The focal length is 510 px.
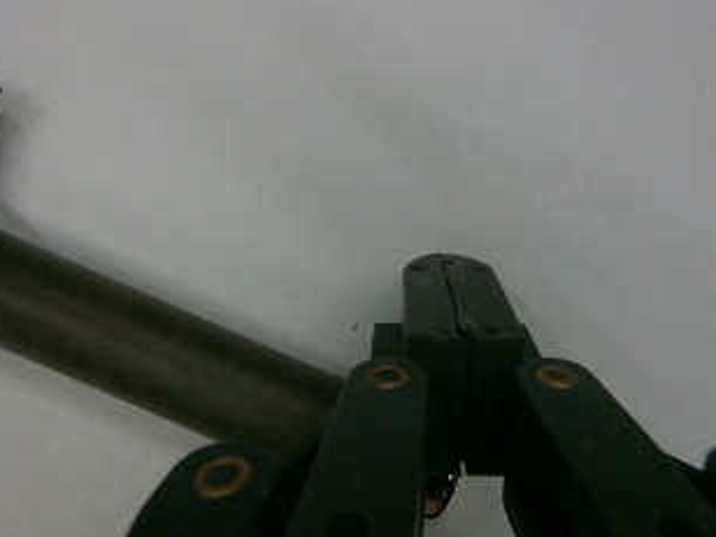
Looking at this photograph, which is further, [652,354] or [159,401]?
[652,354]

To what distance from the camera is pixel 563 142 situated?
124mm

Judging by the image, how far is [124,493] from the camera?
10.1cm

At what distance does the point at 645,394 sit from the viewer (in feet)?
0.370

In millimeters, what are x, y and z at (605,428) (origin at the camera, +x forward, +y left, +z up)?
(58, -30, -19)

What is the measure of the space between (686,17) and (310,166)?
0.117m

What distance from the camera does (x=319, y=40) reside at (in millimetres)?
124

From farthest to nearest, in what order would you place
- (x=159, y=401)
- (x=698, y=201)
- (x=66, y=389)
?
(x=698, y=201)
(x=66, y=389)
(x=159, y=401)

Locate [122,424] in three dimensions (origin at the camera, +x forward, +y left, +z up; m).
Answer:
(0.104, 0.046, -0.031)

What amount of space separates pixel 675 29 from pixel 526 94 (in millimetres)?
53

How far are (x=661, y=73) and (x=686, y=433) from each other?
0.095 m

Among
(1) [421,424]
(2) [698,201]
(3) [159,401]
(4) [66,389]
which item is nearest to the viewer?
(1) [421,424]

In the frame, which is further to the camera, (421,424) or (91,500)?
(91,500)

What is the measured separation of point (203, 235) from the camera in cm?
11.2

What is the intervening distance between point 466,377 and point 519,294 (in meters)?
0.046

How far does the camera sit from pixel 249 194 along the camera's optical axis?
11.5 centimetres

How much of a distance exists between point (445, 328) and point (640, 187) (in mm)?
82

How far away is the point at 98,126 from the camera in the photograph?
0.115 m

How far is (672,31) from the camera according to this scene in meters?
0.135

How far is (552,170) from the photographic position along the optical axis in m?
0.122

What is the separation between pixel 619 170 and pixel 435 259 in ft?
0.180

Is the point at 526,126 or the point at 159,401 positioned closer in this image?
the point at 159,401

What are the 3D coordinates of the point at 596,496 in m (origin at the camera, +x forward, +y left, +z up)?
(0.048, -0.024, -0.023)
